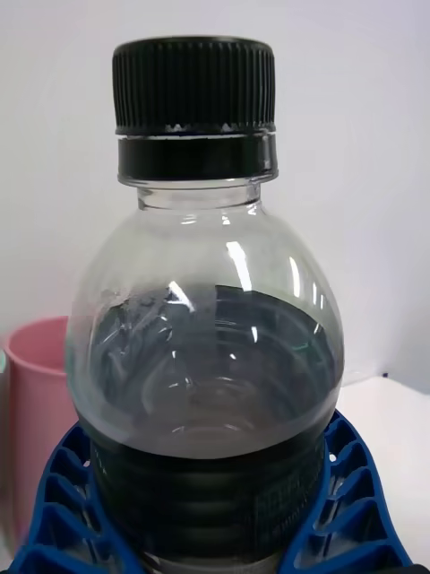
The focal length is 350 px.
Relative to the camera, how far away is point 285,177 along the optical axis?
0.556 meters

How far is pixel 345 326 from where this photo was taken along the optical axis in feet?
2.562

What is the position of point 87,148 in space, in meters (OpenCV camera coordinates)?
(-0.139, -0.155, 0.386)

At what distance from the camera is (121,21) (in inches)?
14.82

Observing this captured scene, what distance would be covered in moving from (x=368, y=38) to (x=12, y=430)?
71.8 cm

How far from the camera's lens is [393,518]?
1.551ft

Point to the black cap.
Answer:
(193,104)

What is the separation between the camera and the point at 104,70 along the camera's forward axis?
37.9 centimetres

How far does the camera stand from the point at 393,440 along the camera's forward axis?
66.4 centimetres

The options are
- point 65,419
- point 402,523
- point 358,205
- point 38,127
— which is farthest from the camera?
point 358,205

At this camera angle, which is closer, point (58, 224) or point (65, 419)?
point (65, 419)

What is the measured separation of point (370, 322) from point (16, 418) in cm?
76.0

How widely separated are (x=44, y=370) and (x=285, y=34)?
0.517 meters

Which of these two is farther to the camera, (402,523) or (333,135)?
(333,135)

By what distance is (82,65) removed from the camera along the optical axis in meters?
0.366

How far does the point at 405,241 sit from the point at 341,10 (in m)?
0.494

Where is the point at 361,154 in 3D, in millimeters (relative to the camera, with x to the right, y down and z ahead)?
(270, -245, 639)

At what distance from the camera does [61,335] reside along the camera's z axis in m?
0.403
